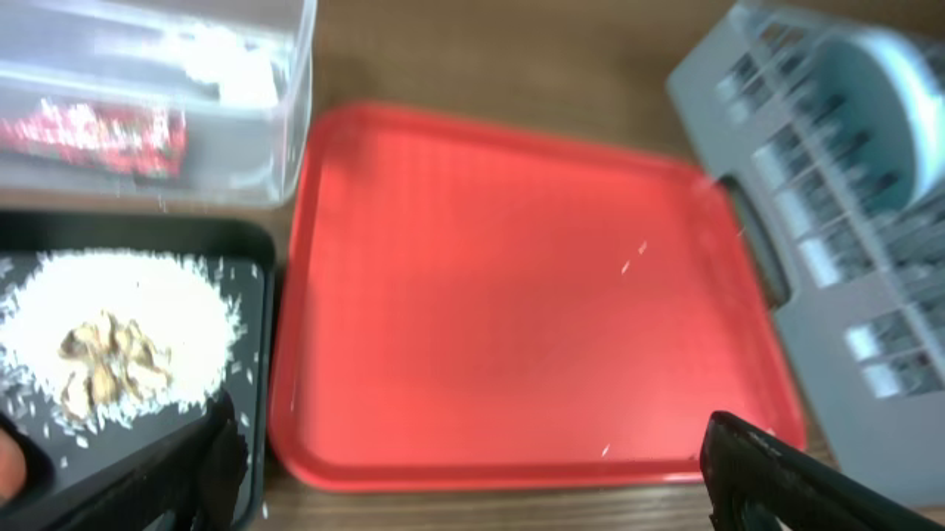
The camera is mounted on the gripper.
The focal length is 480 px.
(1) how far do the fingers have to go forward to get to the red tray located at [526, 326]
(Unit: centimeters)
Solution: About 24cm.
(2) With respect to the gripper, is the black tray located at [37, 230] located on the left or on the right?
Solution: Left.
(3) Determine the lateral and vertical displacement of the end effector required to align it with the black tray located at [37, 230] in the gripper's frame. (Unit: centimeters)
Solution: 26cm left, 3cm down.
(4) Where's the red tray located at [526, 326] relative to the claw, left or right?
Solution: Right.
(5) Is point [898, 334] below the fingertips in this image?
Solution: No.
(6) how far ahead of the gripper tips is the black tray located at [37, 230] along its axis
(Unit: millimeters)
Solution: About 187mm.
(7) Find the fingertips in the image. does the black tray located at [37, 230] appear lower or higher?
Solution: Higher.
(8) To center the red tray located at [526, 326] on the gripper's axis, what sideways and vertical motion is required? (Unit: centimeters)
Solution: 4cm right, 13cm down.
